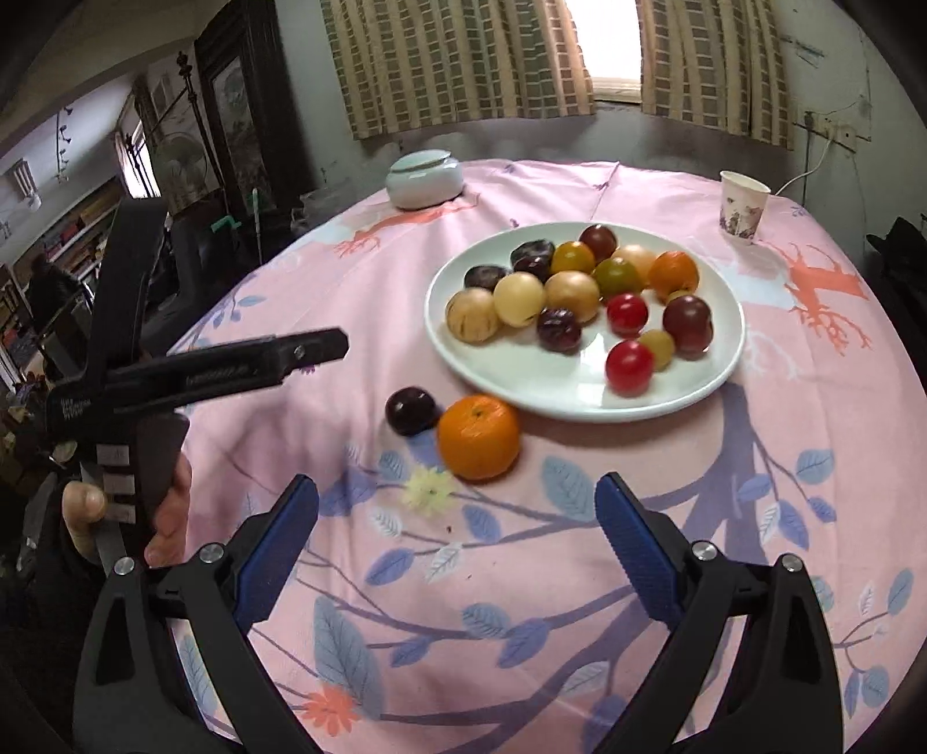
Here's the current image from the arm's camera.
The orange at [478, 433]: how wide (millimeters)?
44 millimeters, roughly.
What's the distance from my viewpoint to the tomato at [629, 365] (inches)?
Depth: 7.8 inches.
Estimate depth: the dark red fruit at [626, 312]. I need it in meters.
It's 0.234 meters away.
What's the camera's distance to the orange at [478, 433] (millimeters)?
181 millimeters or so.
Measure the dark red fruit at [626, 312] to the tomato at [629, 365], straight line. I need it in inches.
Straight line: 2.2 inches.
